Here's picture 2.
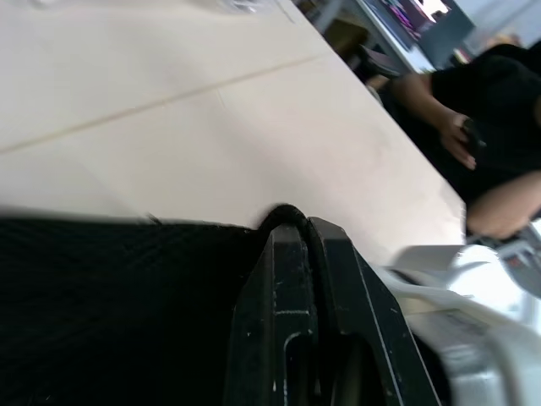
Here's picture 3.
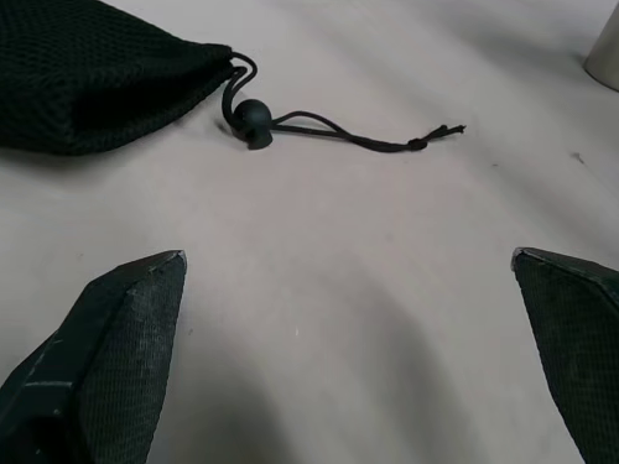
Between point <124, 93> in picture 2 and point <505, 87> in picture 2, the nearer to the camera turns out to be point <124, 93> in picture 2.
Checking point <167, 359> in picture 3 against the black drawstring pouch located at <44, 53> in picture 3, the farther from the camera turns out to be the black drawstring pouch located at <44, 53> in picture 3.
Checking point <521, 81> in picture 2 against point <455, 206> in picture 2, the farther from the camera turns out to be point <521, 81> in picture 2.
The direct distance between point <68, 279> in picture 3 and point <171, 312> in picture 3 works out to 5.1 centimeters.
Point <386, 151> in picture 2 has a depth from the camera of 53.0 centimeters.
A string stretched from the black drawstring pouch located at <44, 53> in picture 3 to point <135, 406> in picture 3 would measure 15.2 centimeters.
